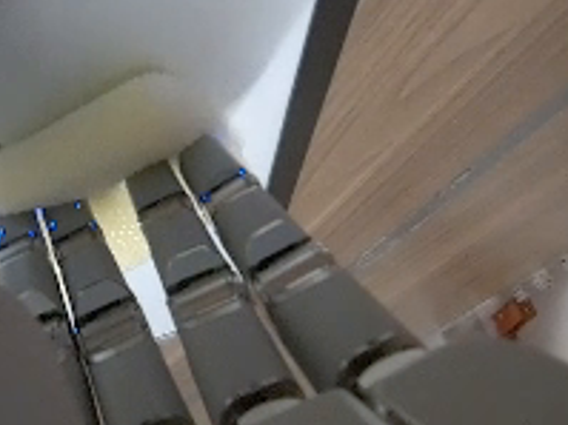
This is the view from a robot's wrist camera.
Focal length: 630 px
(1) How much distance separates the camera from the sponge near 115,141? No need to be exact. Don't use digits.
Solution: Fourteen centimetres
(2) Please report the distance between the lens and the surface at 61,58. No need to be exact. Don't use digits.
Solution: Thirteen centimetres
(3) With the surface at 335,355 as zero, what's the depth of the surface at 1,209? No need to be exact. Don't use digits.
Solution: Four centimetres
(4) For this image, determine the depth of the surface at 27,7. No need to be exact. Don't use digits.
Solution: Twelve centimetres
